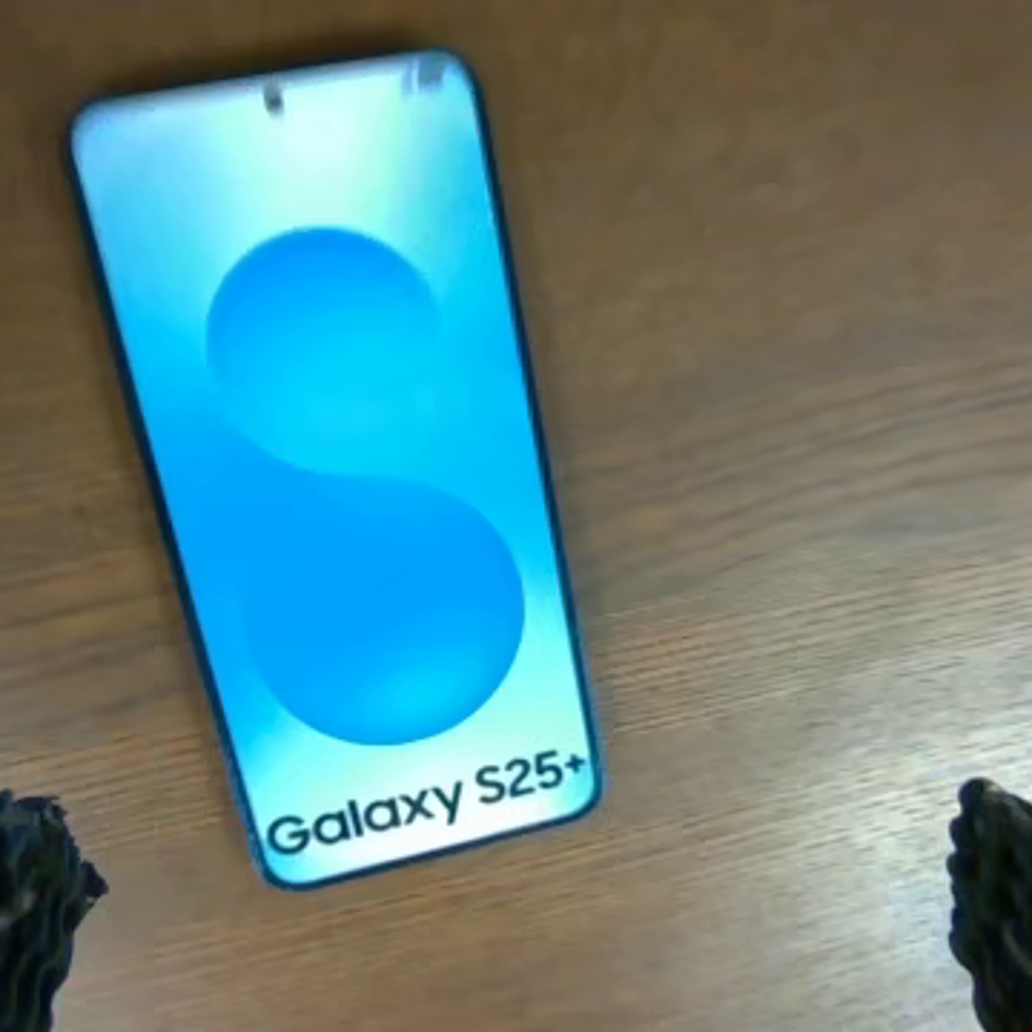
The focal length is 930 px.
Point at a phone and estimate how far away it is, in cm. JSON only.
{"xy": [288, 187], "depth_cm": 16.7}
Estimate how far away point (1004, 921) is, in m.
0.09
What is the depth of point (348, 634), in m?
0.19
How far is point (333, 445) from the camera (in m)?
0.18
